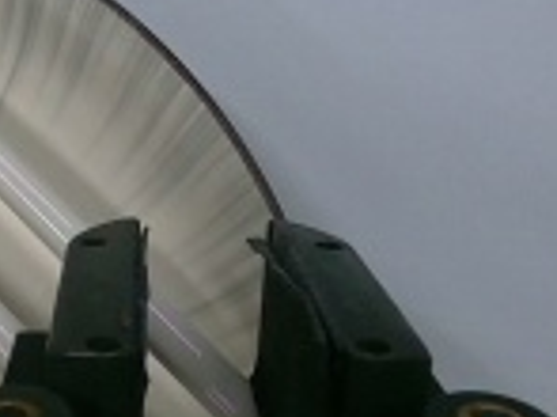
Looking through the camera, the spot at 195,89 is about 4.9 inches away.
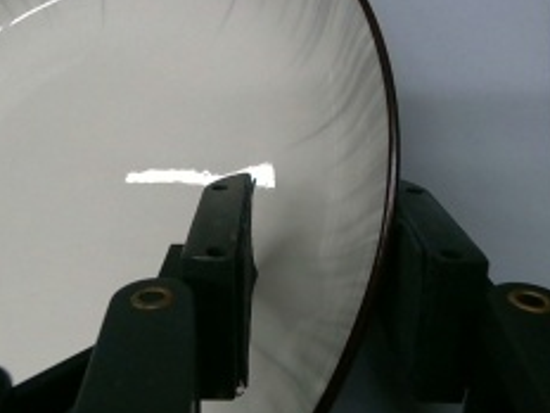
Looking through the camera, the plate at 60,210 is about 5.7 inches away.
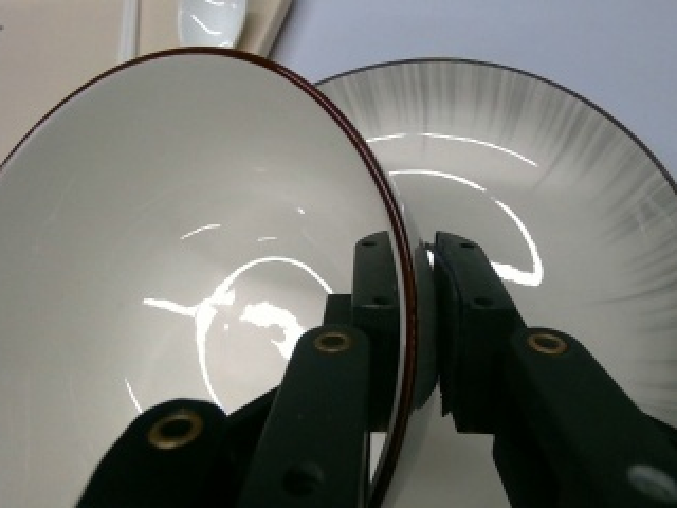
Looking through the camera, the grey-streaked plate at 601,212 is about 5.4 inches away.
